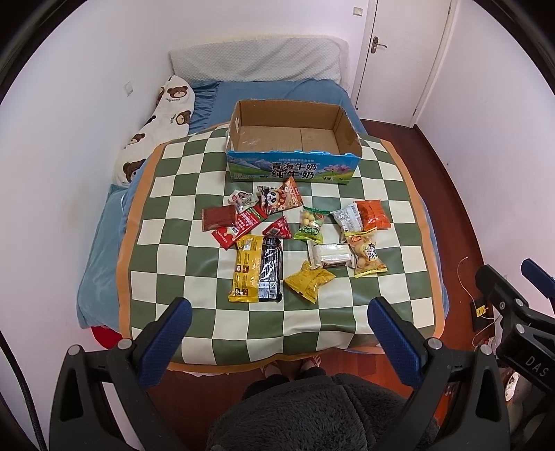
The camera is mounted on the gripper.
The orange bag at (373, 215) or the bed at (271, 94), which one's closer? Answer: The orange bag.
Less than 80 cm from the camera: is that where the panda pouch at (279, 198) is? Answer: Yep.
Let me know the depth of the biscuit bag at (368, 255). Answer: Approx. 47 cm.
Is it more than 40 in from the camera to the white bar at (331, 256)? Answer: Nope.
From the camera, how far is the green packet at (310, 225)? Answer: Approx. 52 cm.
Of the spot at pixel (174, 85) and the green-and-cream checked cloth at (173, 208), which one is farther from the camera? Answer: The spot at pixel (174, 85).
